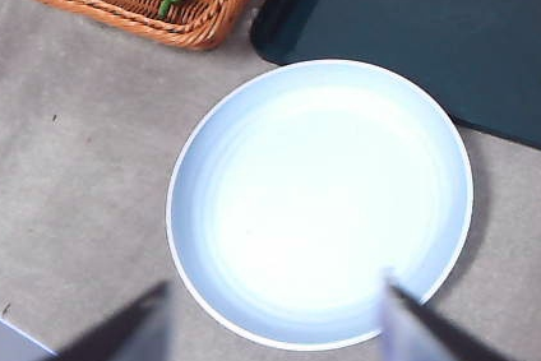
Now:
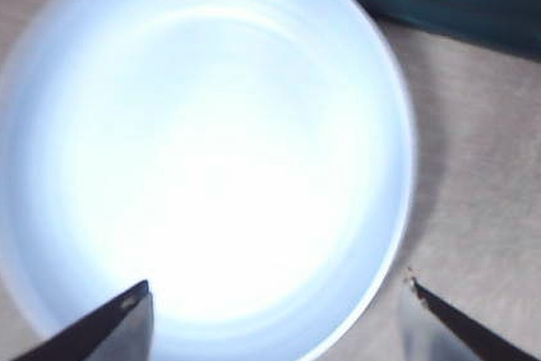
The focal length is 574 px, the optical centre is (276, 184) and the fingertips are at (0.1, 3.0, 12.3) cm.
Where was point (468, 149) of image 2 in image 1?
[507, 205]
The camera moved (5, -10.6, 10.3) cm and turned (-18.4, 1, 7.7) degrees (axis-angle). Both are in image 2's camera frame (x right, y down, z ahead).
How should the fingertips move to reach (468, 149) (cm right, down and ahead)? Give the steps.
Same point in image 1: (507, 205)
Lens distortion: small
With the camera's turn undone = (507, 205) rotated by (18.4, -1, -7.7) degrees = (495, -16)
Shift in y = -16 - 149 = -165 px
Pixels from centre = -16 - 184 = -200 px
Depth = (focal length · move down - pixels from centre · move ahead) / shift = (574 · (-10.6) - (-200) · 10.3) / (-165) = (-6084.4 - (-2060)) / (-165) = -4024.4 / (-165) = 24.4 cm
Right of the camera = (x - centre x) · depth / focal length = (468 - 276) · 24.4 / 574 = 8.2 cm
Down from the camera = (y - centre y) · depth / focal length = (149 - 184) · 24.4 / 574 = -1.5 cm
Offset = (right, down, depth) - fingertips = (8.2, -1.5, 24.4) - (0.1, 3.0, 12.3) = (8.1, -4.5, 12.1) cm
Between the fingers? no
